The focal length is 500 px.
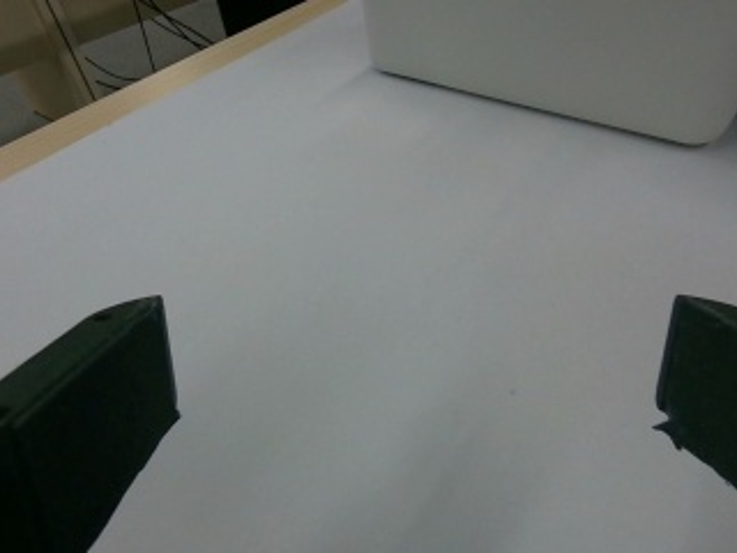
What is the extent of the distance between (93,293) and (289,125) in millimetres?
186

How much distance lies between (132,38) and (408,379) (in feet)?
6.20

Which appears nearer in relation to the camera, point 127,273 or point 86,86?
point 127,273

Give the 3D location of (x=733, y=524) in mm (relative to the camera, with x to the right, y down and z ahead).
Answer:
(122, 83, 164)

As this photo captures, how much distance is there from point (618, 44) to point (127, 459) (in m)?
0.33

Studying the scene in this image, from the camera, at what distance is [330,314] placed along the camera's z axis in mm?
239

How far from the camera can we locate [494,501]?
17.4cm

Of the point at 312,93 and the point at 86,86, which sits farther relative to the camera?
the point at 86,86

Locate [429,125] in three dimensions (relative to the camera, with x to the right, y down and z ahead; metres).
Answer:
(0.044, -0.109, 0.360)

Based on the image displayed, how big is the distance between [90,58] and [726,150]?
205.1cm

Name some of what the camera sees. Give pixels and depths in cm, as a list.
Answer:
- bin [579,58]: 31.3 cm

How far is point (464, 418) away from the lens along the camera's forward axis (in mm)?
197

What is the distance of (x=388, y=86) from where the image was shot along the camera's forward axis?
1.335ft

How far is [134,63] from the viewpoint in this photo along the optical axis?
5.808ft

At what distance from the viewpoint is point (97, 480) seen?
0.227ft

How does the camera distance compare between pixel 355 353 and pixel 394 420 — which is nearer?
pixel 394 420

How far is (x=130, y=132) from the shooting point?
375 mm

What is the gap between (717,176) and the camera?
0.971 feet
